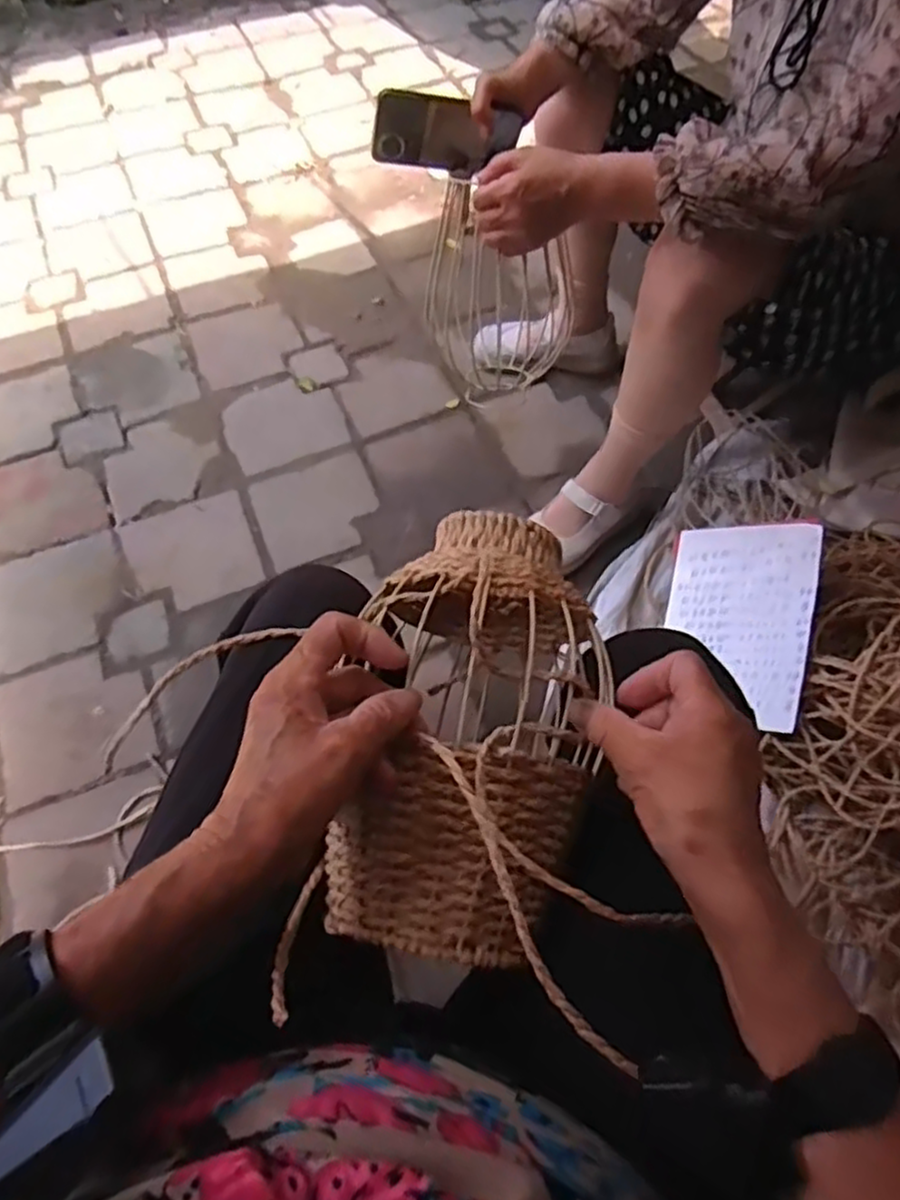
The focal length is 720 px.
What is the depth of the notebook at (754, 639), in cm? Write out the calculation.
Edges: (766, 524), (766, 732)
Actual span: about 26.2 cm
Span in the image = 732 - 524 = 208 px
Depth = focal length * actual span / span in the image = 720 * 26.2 / 208 = 90.7 cm
